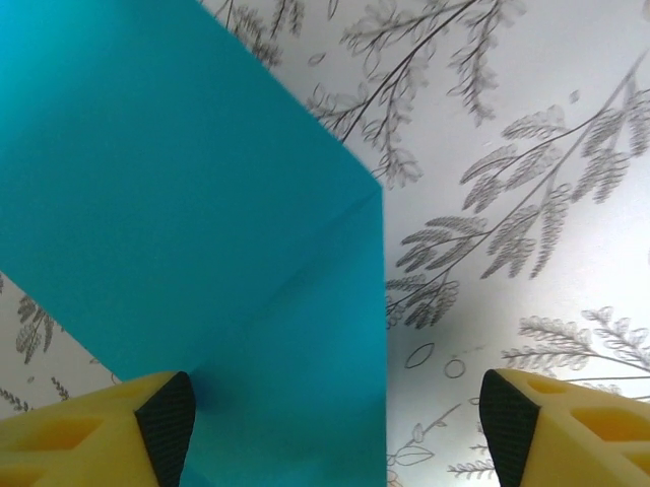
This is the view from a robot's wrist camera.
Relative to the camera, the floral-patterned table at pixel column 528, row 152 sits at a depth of 5 inches.
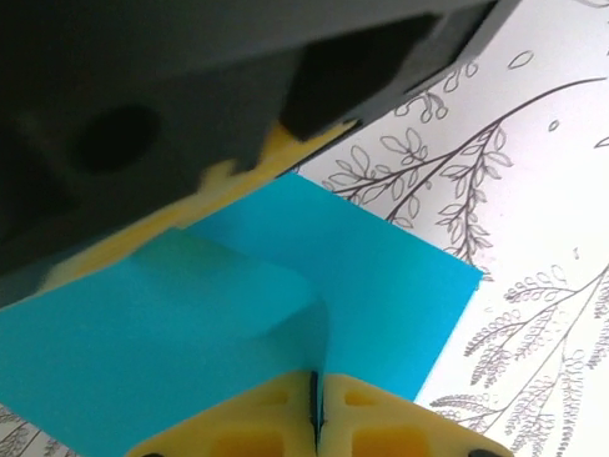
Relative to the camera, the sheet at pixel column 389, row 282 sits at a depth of 5 inches.
